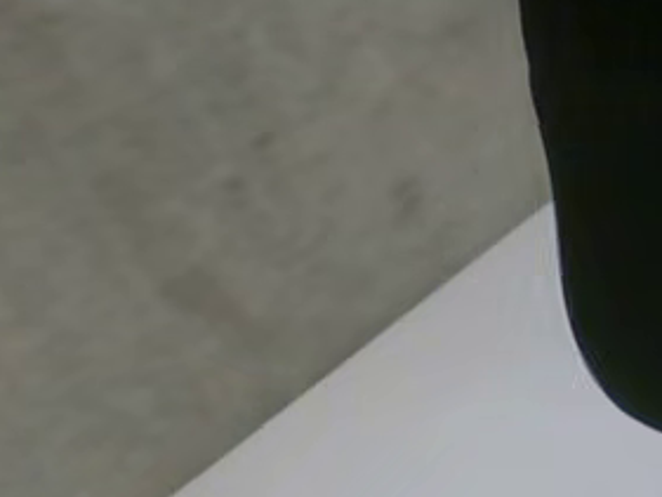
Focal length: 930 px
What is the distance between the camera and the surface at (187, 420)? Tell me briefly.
I'd say 24.9 inches.
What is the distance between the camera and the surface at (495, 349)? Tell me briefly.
I'd say 22.8 inches.
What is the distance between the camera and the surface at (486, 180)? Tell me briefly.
I'd say 29.6 inches.
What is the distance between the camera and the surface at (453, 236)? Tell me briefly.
I'd say 28.9 inches.
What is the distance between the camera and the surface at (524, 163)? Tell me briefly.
I'd say 30.3 inches.
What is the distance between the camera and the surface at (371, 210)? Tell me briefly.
I'd say 27.8 inches.
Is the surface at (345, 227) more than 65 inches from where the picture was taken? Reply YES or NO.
NO.
